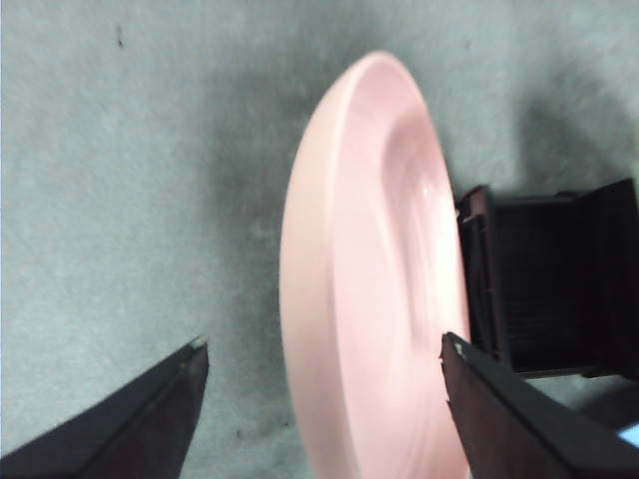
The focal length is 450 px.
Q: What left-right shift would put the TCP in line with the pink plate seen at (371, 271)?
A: About 2 cm right.
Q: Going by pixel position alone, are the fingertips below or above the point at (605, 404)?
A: In the photo, the fingertips are above the point at (605, 404).
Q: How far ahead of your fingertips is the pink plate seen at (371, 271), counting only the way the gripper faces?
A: Roughly 10 cm ahead of the tips.
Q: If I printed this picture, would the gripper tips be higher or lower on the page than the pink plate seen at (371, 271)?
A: In the picture, the gripper tips appear lower than the pink plate seen at (371, 271).
